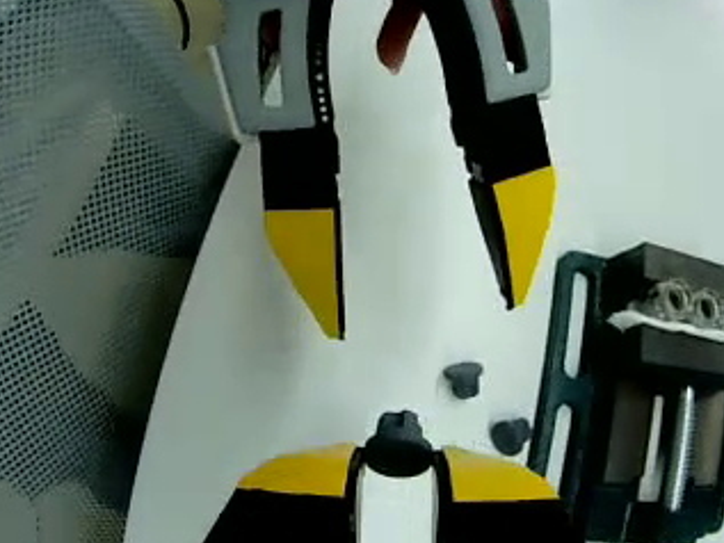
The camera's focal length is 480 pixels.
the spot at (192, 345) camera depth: 9 inches
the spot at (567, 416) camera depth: 9 inches
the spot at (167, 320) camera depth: 11 inches
